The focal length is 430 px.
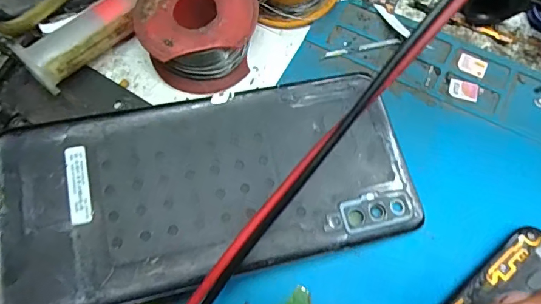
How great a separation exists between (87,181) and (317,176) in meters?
0.089

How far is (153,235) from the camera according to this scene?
0.521 ft

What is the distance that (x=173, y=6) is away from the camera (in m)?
0.183

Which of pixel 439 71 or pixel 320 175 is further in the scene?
pixel 439 71

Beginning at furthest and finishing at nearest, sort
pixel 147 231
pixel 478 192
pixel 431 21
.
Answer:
pixel 478 192 > pixel 147 231 > pixel 431 21

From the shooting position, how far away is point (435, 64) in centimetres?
19.6

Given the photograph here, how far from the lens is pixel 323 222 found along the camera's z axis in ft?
0.550

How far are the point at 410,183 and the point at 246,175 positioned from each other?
6.9cm

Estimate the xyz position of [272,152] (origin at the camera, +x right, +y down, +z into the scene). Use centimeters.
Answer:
(0.1, 0.0, 17.6)

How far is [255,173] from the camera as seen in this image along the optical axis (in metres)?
0.172

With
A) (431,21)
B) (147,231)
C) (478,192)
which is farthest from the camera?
(478,192)

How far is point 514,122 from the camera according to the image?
0.613ft

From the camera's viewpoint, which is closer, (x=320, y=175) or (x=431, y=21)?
(x=431, y=21)

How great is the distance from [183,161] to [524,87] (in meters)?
0.154

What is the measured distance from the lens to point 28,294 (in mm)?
145

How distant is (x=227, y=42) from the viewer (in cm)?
17.8

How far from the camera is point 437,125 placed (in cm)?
18.7

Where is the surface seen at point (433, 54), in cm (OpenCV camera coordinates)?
(7.6, -4.5, 19.8)

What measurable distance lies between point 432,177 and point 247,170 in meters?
0.078

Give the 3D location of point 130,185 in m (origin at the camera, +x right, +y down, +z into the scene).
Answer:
(-0.053, 0.013, 0.163)

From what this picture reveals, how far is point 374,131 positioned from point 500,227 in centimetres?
6.3
